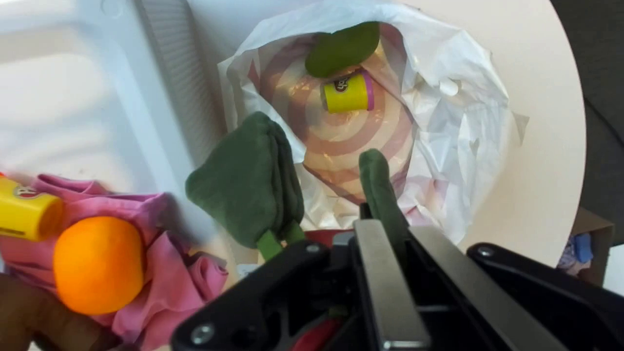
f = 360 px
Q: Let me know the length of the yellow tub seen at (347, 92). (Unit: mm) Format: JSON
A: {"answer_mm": 62}
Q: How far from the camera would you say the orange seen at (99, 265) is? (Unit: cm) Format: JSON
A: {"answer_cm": 26.0}
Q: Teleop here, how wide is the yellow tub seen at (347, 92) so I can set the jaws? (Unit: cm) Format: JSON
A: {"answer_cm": 4.0}
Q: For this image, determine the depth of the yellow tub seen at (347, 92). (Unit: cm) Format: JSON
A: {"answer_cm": 42.3}
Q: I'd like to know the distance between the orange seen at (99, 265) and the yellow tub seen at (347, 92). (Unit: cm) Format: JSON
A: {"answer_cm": 30.3}
